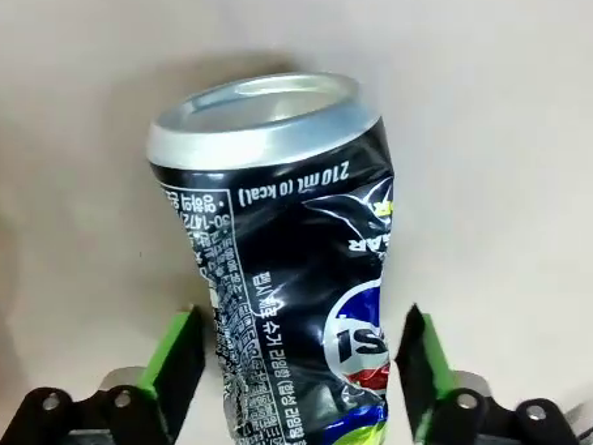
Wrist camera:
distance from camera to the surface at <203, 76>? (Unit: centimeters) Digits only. 11.9
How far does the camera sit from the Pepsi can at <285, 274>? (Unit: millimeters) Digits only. 104
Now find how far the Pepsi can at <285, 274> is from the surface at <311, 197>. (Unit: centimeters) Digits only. 1.9
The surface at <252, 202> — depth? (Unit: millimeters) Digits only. 96
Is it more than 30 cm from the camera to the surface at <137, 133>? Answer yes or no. No.
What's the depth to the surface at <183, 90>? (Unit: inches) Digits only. 4.7
